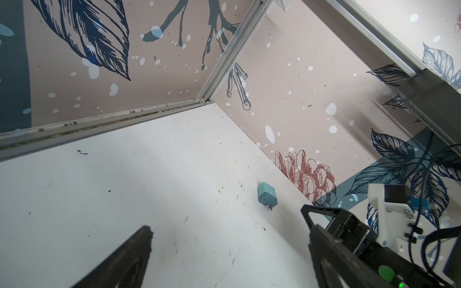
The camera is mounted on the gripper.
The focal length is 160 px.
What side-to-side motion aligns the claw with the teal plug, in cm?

right: 9cm

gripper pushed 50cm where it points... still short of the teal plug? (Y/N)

N

